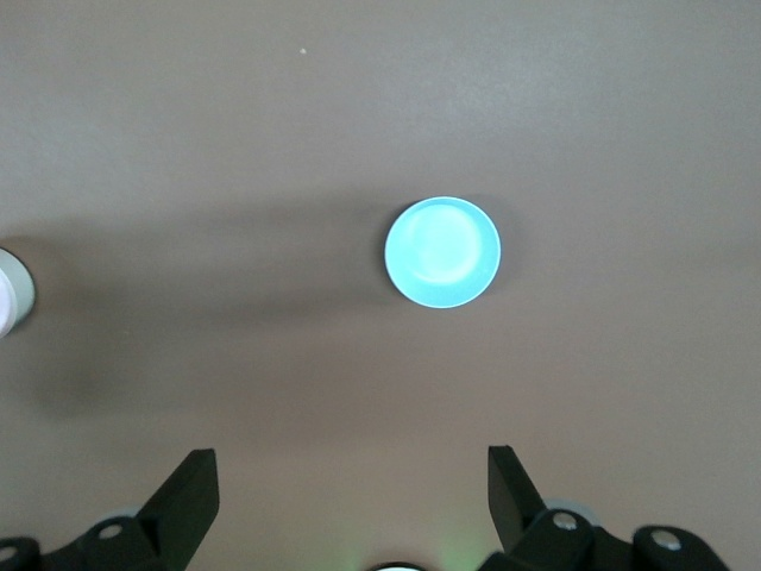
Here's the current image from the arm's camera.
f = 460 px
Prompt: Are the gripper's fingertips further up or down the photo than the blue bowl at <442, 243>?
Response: In the photo, the gripper's fingertips appear further down.

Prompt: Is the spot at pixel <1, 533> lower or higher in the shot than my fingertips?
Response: In the shot, the spot at pixel <1, 533> appears lower than the fingertips.

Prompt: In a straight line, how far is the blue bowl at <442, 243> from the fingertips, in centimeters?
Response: The gap is 38.1 centimeters.

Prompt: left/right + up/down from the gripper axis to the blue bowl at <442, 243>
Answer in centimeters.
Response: You'd move 8.1 centimeters to the right and 6.8 centimeters up.

